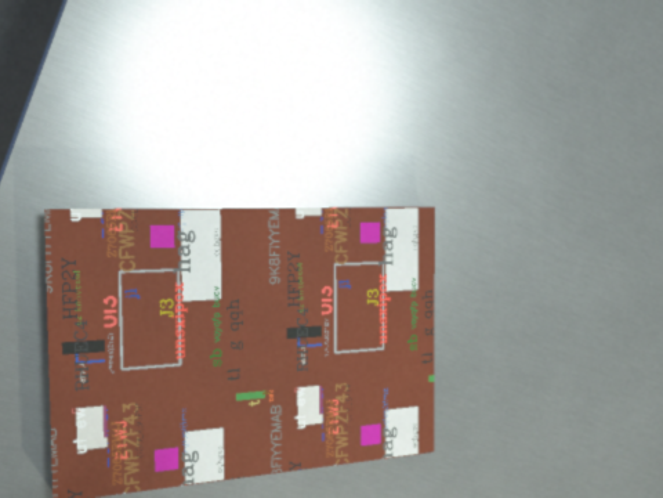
If I'm looking through this camera, how far away is the book located at column 235, row 342? Measure in centimetres. about 35.3 cm
Length of the straight line joining the book located at column 235, row 342 and pixel column 29, row 353? Measure in centimetres. about 10.4 cm
Camera-to-pixel column 375, row 2 range? Measure in centimetres. about 38.7 cm
Need depth of pixel column 35, row 462 from the camera. Measure in centimetres. about 33.2 cm
How much distance separates the camera from pixel column 181, row 32? Measure in centimetres. about 34.8 cm
Checking: how far is pixel column 118, row 119 from my camera right now? Measure in centimetres. about 33.9 cm
